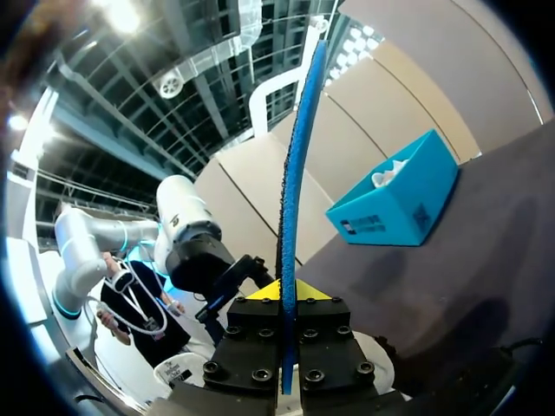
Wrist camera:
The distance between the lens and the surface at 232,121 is 215.2 inches.
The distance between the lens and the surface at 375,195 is 12.7 inches.
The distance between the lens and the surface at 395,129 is 62.3 inches.
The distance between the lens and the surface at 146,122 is 130.7 inches.
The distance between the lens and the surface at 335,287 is 16.6 inches.
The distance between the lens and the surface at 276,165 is 70.8 inches.
